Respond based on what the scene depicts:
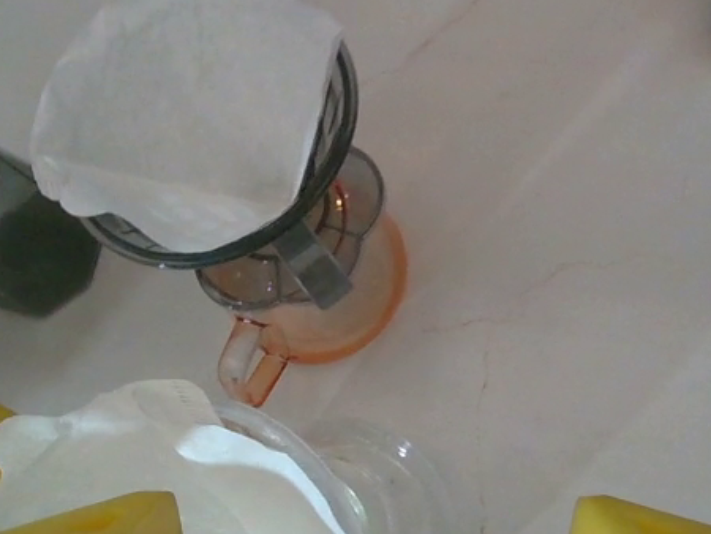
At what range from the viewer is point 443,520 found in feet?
1.004

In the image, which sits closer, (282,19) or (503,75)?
(282,19)

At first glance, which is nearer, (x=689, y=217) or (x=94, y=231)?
(x=94, y=231)

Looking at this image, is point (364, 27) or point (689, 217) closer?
point (689, 217)

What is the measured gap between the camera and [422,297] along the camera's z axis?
34.4 centimetres

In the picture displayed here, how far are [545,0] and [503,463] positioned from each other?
0.901ft

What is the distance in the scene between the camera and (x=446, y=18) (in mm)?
395

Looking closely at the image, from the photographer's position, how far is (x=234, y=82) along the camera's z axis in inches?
8.00

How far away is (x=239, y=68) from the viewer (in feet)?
0.672

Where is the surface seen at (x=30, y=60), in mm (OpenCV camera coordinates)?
(-240, -152, 469)

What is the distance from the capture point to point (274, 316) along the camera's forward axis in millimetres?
279

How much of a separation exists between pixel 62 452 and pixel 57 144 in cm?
10.5

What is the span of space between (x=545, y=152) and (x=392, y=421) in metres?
0.173

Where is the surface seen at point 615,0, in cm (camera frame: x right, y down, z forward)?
(15.4, -15.7, 37.1)

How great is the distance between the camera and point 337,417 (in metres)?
0.335

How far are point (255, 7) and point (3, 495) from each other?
16.4 centimetres

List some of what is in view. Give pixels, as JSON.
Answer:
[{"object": "coffee filter", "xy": [245, 509]}]

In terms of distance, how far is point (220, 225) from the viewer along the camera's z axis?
18.6 cm
